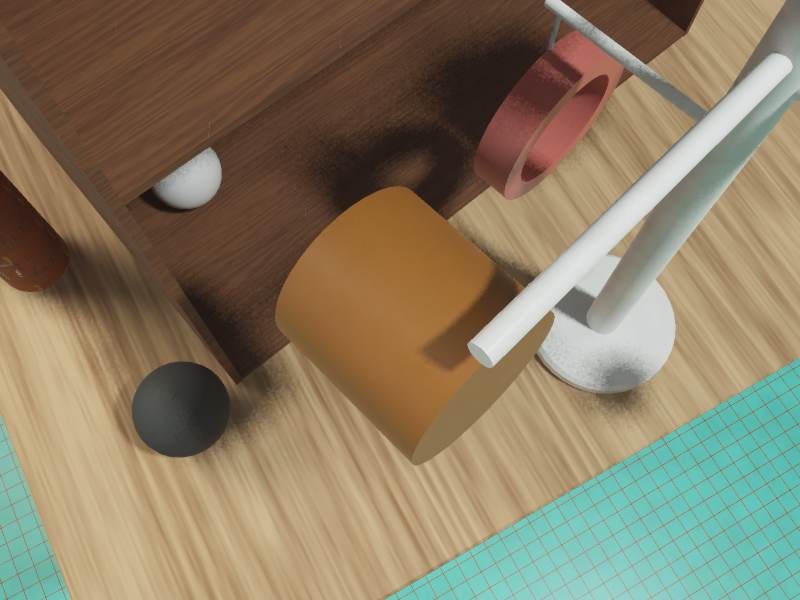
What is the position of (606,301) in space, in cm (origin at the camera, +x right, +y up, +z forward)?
(14.3, -0.1, 56.2)

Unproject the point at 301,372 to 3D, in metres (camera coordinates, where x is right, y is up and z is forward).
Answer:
(-0.074, -0.055, 0.613)

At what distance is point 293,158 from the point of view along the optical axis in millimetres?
672

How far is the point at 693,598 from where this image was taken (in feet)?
4.16

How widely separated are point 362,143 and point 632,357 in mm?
277

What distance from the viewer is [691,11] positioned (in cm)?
69.7

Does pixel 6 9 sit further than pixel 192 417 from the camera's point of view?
No

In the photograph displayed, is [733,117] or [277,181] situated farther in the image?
[277,181]

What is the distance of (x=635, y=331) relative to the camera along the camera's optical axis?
611mm

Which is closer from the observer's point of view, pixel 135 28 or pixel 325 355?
pixel 325 355

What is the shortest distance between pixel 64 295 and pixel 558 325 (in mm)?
382

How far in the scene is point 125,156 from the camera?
0.35 meters

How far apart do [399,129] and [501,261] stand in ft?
0.47

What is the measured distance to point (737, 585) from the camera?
1.27 m

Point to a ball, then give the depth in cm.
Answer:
[181,409], 53.7 cm

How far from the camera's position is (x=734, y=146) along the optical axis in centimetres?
36.4

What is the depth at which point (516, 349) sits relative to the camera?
308 millimetres

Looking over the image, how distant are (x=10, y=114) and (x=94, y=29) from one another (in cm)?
37.5
